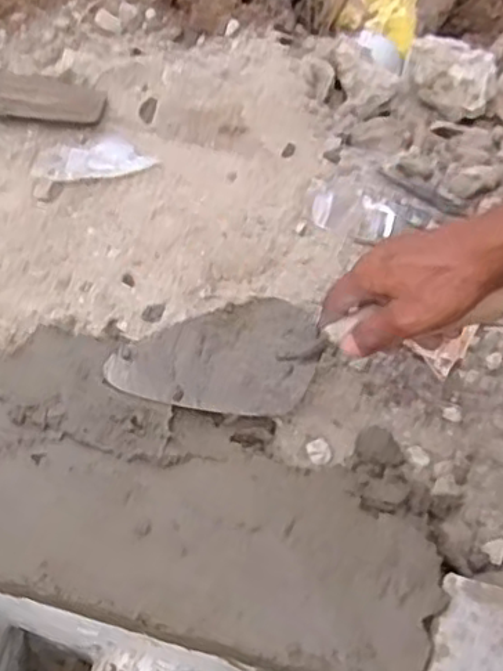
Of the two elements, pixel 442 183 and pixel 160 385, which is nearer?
pixel 160 385

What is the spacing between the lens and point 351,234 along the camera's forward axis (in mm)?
733

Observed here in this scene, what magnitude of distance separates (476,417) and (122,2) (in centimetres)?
58.9

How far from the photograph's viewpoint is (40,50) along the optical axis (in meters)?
0.824

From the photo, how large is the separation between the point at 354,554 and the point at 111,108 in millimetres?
496

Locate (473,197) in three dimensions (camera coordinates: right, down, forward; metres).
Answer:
(0.208, -0.127, 0.781)

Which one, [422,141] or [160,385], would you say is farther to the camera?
[422,141]

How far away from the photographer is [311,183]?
0.757 meters

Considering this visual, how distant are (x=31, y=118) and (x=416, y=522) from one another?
51.2 centimetres

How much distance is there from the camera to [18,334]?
0.633 metres

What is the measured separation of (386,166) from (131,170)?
0.811 ft

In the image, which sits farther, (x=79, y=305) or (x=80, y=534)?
(x=79, y=305)

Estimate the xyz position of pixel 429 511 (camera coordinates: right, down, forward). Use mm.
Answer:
(131, 131, 576)

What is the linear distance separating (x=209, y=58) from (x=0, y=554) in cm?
57.8

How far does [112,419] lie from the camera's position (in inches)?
23.02

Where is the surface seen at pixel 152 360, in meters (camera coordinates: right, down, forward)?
(-0.077, 0.020, 0.601)

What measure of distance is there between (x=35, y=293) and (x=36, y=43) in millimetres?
317

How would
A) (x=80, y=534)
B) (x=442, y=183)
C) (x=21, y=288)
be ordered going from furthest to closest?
(x=442, y=183), (x=21, y=288), (x=80, y=534)

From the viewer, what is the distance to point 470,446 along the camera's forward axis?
2.048 feet

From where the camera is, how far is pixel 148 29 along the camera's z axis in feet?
2.899

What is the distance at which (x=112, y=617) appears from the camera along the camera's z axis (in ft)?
1.686

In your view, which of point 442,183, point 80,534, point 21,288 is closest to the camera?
point 80,534

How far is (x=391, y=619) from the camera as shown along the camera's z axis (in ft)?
1.675
